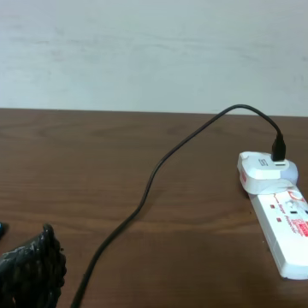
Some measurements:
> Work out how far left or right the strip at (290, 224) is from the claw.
0.108 m right
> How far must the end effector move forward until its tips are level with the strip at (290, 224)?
around 0.176 m
